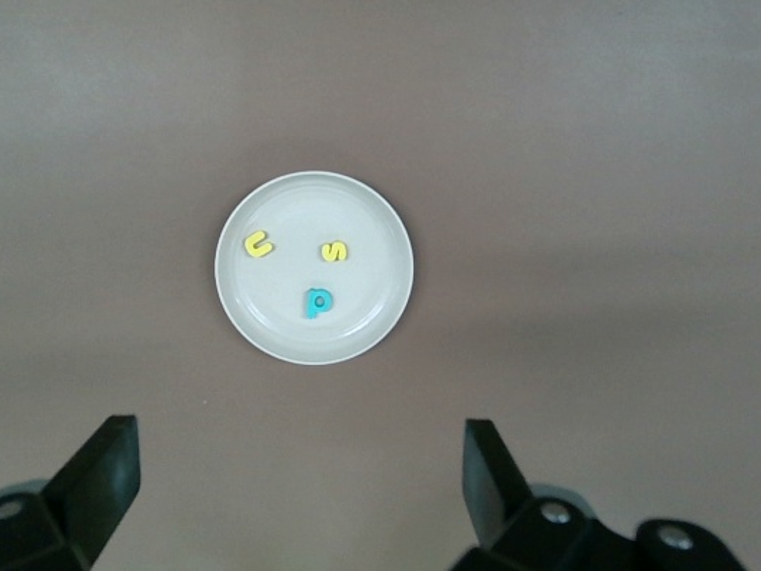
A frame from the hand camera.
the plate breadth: 198 mm
